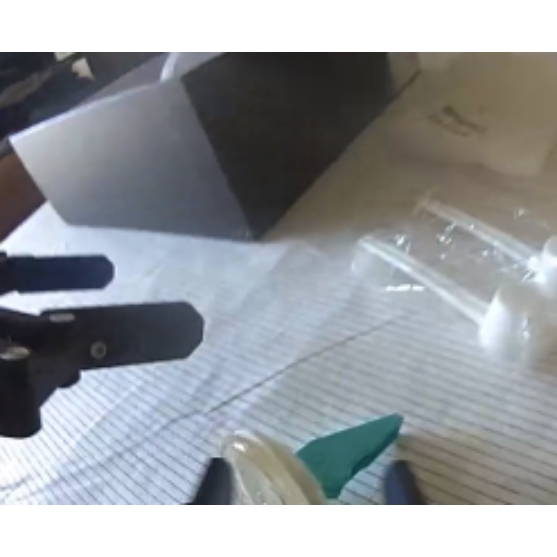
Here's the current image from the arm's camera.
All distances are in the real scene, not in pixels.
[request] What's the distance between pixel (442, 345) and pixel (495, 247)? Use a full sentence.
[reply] The segment joining pixel (442, 345) and pixel (495, 247) has a length of 7.1 cm.
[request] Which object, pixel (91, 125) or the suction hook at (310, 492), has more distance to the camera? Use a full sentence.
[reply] Of the two, pixel (91, 125) and the suction hook at (310, 492), the farther is pixel (91, 125).
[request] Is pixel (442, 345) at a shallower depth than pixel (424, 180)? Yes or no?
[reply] yes
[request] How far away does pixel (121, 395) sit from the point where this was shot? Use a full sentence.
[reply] The estimated depth of pixel (121, 395) from the camera is 22.1 cm.
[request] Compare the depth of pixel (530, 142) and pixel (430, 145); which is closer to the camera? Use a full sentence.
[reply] Of pixel (530, 142) and pixel (430, 145), the camera is closer to pixel (530, 142).
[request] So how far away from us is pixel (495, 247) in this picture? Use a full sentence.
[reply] From the viewpoint of this photo, pixel (495, 247) is 21.0 cm away.
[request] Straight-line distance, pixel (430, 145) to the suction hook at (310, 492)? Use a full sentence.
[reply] The straight-line distance between pixel (430, 145) and the suction hook at (310, 492) is 23.7 cm.
